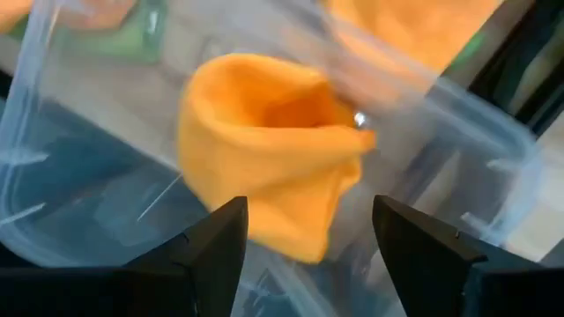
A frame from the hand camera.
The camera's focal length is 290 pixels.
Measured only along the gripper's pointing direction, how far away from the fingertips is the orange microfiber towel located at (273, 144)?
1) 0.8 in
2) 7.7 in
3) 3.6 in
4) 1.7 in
3

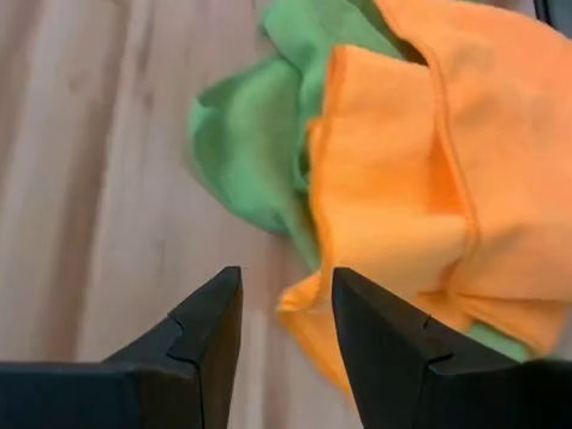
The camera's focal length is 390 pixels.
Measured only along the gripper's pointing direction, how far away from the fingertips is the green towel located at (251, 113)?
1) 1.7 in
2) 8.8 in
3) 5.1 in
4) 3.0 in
3

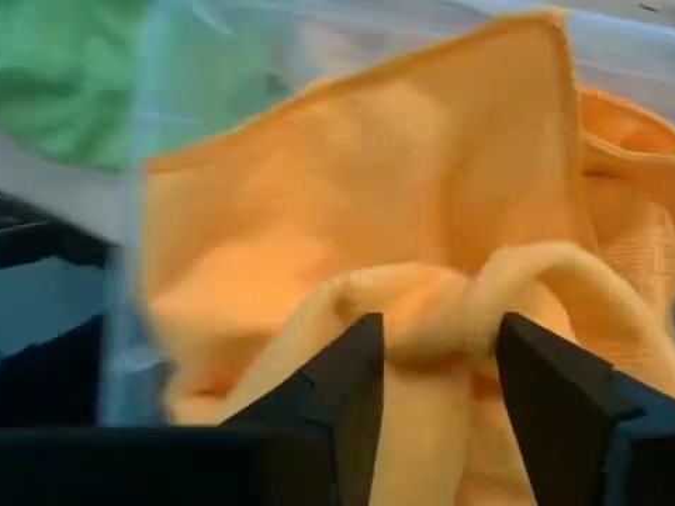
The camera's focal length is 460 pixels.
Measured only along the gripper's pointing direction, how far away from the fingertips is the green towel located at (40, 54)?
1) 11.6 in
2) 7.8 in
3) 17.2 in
2

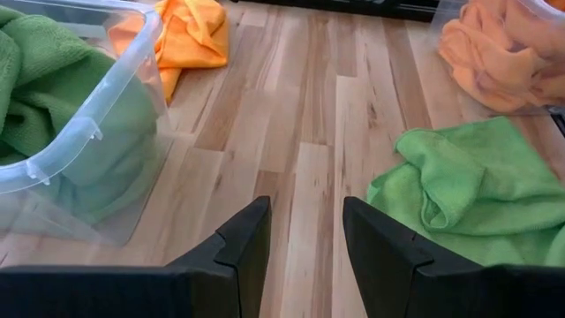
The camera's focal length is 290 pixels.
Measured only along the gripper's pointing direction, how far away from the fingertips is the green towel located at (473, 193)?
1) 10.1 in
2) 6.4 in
2

